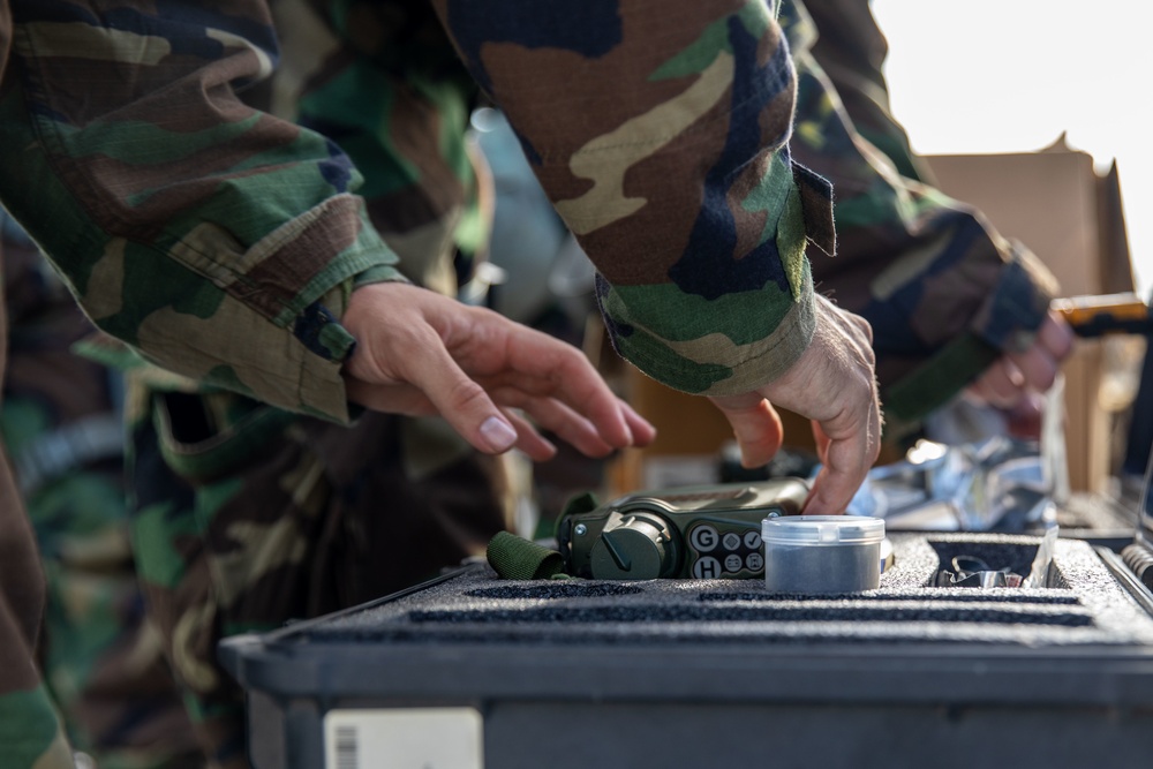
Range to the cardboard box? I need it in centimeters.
Maybe 201 cm.
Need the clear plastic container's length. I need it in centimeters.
Roughly 6 cm.
